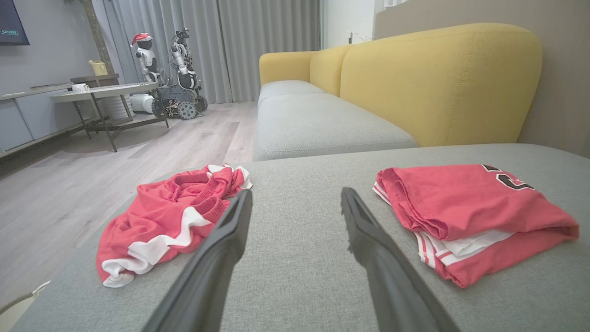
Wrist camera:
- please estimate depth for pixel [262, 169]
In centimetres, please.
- about 49.6 centimetres
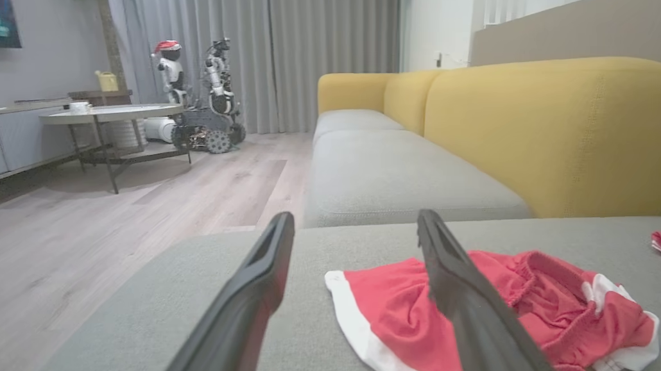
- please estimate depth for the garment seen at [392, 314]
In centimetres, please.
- about 29.1 centimetres
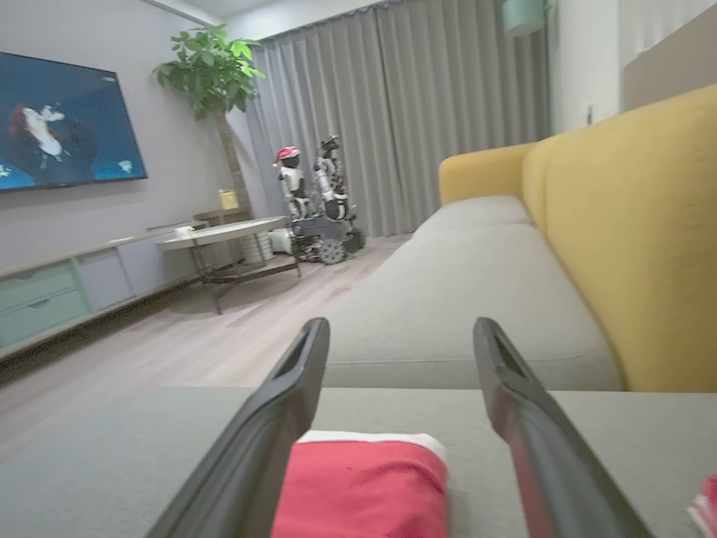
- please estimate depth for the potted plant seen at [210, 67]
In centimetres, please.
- about 315.6 centimetres
